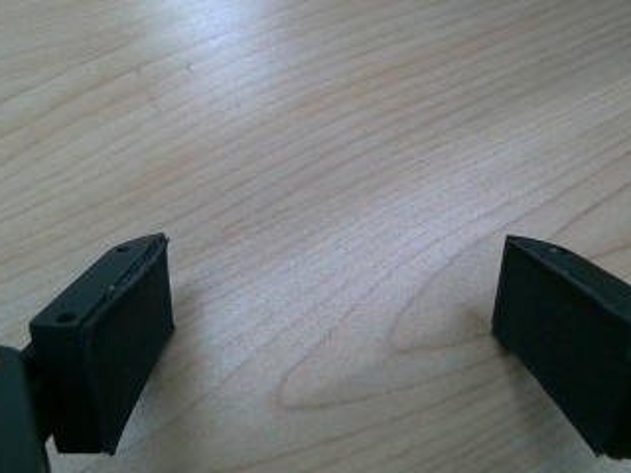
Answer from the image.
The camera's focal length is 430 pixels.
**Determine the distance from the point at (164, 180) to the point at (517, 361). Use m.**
about 0.102 m

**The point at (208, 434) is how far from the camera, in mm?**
about 90 mm

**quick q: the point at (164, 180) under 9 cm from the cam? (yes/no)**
no

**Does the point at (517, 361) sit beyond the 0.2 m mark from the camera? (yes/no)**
no

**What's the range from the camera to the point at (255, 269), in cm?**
about 10.9 cm

